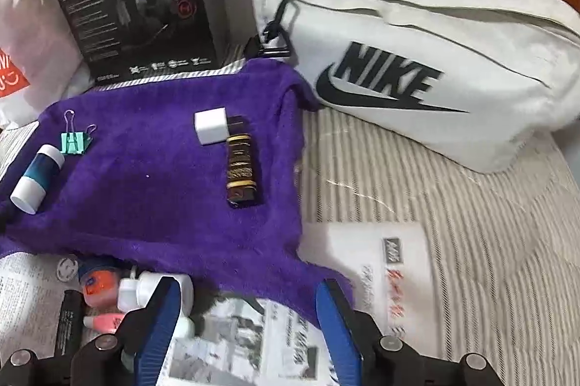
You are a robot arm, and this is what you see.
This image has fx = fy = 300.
To put a marker next to the green clip on the side farthest from the white charger, should it go on the right or left of the green clip in the photo?

left

If a scanner read the photo column by column starting from the left, which would it reach first: the white charger or the blue-and-white bottle at column 37, row 178?

the blue-and-white bottle

To put the purple towel at column 152, row 196 dead centre, is aiming the camera a bit more to the left the correct fix?

yes

Splitting the image down the middle and listing items per half, on which half's list, right or left, does the blue-and-white bottle at column 37, row 178 not appear?

right

Pulling the green clip toward the side edge of the photo it's closest to: left or right?

left

